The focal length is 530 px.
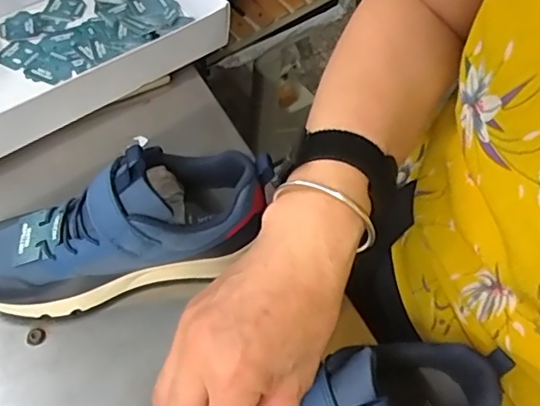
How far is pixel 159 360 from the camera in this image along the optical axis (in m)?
0.372

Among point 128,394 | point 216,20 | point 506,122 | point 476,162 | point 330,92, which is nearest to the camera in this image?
point 506,122

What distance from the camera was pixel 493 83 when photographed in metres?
0.228

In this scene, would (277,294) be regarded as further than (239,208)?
No

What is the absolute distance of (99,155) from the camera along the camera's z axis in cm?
53.9

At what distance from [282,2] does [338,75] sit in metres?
0.596

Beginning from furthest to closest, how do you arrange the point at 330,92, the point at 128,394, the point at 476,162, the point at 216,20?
the point at 216,20 → the point at 128,394 → the point at 330,92 → the point at 476,162

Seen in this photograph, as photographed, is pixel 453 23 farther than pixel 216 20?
No

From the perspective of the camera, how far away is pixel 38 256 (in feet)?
1.151

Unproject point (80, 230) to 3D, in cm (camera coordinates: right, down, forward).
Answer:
(-12.6, 1.8, 34.7)

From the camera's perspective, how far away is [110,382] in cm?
36.1

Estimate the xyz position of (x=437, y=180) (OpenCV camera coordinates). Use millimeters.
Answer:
(107, -15, 351)

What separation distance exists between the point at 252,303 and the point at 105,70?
28.9cm

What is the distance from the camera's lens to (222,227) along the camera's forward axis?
35.9 cm

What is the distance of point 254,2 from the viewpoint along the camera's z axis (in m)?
0.861

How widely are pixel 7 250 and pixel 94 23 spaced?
296 mm

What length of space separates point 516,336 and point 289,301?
116 millimetres

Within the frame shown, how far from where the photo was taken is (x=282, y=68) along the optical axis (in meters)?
0.961

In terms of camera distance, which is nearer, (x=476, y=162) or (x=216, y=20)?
(x=476, y=162)

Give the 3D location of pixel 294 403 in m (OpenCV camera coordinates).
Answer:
(0.012, 0.101, 0.274)

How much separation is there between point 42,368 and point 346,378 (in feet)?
0.708

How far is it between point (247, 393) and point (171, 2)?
464 mm

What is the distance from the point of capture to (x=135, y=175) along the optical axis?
0.327 metres
